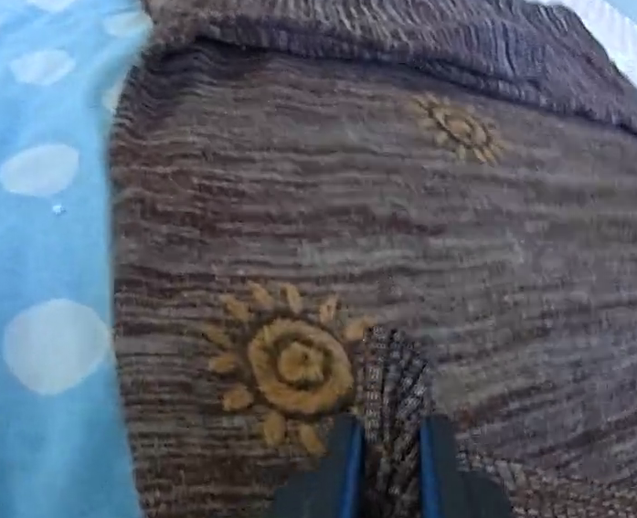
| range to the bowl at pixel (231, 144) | can't see any bowl |
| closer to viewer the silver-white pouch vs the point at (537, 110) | not in this picture |
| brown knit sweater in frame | true |
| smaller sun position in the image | (458, 128) |
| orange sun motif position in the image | (291, 361) |
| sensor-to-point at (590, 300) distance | 202 millimetres |
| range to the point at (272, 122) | 208 millimetres |
